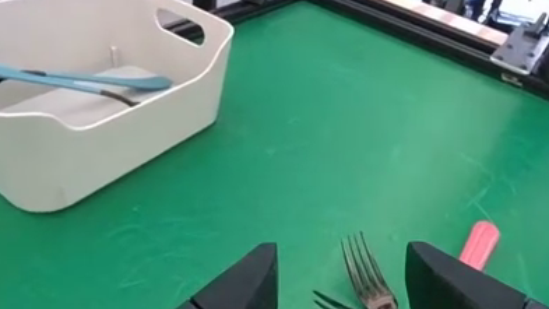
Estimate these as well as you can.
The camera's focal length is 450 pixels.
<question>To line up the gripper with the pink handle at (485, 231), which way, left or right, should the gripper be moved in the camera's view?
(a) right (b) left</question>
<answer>(a)</answer>
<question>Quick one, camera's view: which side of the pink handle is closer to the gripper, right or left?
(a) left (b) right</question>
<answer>(a)</answer>
